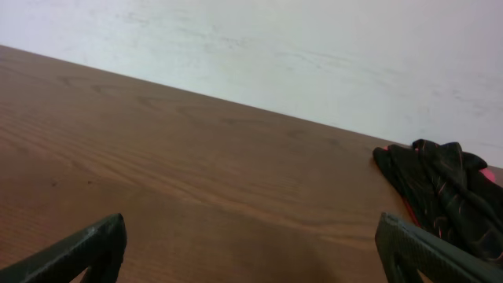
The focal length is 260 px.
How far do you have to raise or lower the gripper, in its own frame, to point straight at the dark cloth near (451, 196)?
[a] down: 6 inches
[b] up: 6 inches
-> a
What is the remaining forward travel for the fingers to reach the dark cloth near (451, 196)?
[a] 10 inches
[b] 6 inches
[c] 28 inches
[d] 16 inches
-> a
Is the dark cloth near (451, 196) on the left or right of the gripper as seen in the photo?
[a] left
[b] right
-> b
